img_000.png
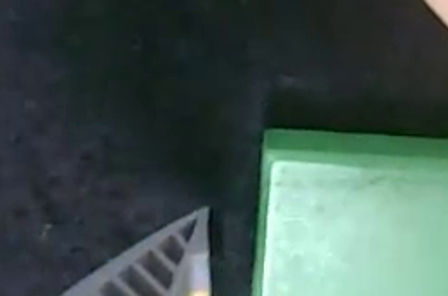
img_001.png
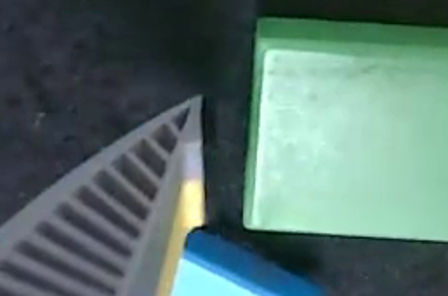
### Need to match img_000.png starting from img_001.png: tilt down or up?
up

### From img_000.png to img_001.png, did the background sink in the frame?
no

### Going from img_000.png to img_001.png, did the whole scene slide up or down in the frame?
up

